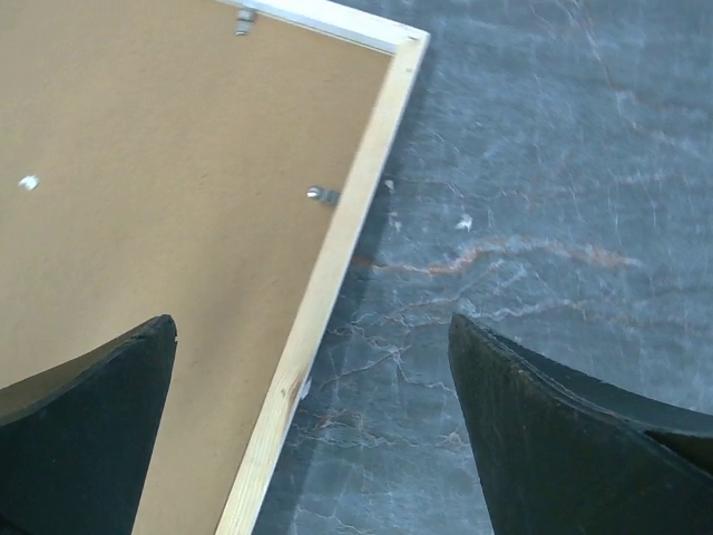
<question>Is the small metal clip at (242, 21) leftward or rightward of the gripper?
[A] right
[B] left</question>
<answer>B</answer>
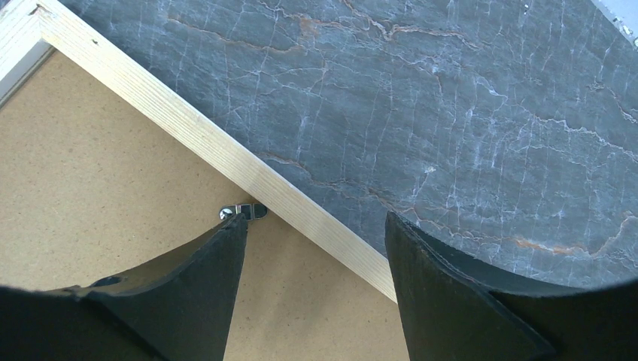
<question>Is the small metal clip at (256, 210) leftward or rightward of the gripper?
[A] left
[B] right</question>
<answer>A</answer>
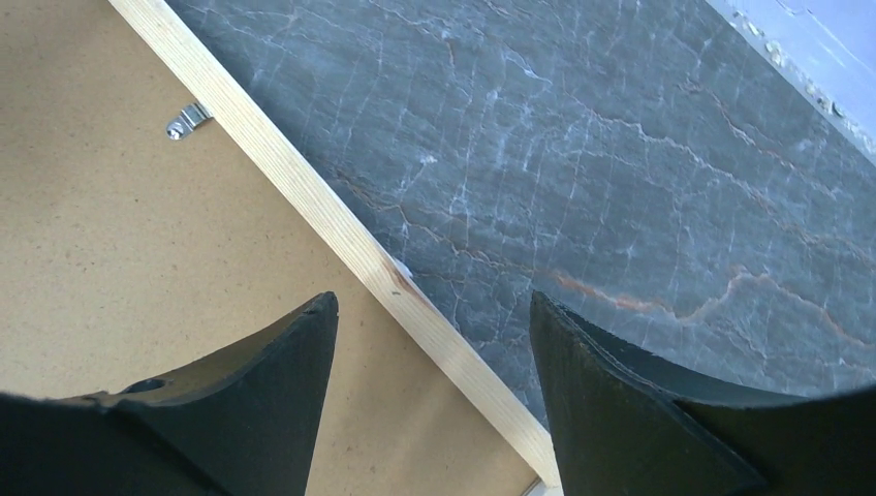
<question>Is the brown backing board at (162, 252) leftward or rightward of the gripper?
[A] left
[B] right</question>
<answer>A</answer>
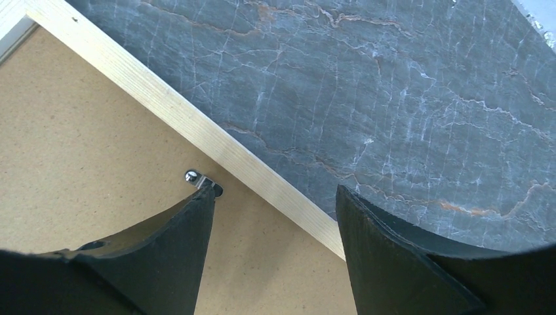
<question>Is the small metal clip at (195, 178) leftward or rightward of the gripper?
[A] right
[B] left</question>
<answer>B</answer>
